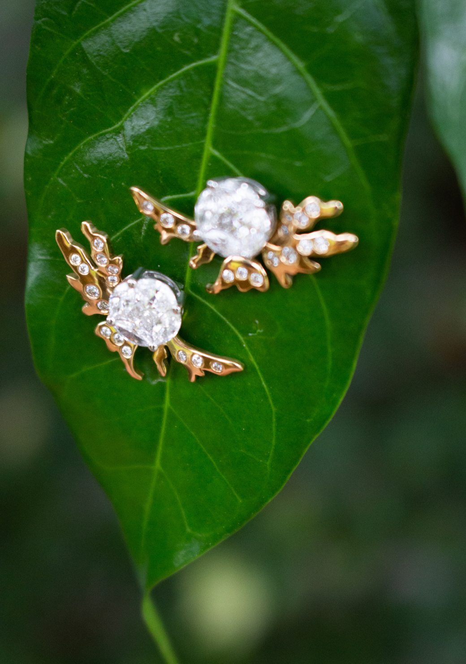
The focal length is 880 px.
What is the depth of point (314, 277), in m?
0.077
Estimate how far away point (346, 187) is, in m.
0.073
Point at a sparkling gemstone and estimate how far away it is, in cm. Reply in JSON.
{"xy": [234, 217], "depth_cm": 7.7}
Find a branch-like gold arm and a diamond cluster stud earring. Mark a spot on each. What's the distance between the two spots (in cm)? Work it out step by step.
Branch-like gold arm: at (304, 244), depth ~ 7.5 cm
Diamond cluster stud earring: at (250, 233), depth ~ 7.8 cm
Difference across the image ~ 0.5 cm
Depth difference = 7.8 - 7.5 = 0.3 cm
Total distance = sqrt(difference across the image**2 + depth difference**2) = sqrt(0.5**2 + 0.3**2) = 0.6 cm
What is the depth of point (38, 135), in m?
0.079
